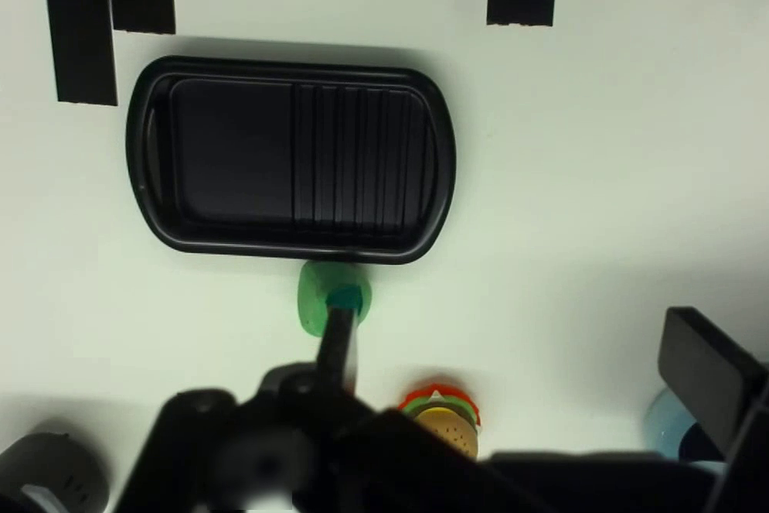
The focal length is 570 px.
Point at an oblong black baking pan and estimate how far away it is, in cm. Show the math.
Pixel: (293, 156)
Edges: (127, 151), (454, 169)
Size in the image = √((454 − 127)² + (169 − 151)²) = 327 px
Actual size ≈ 25.8 cm
Distance from the camera = focal length × actual size / size in the image = 570 × 25.8 / 327 = 45.0 cm
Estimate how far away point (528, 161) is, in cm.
45.9
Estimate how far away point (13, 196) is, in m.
0.493
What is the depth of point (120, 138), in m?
0.473
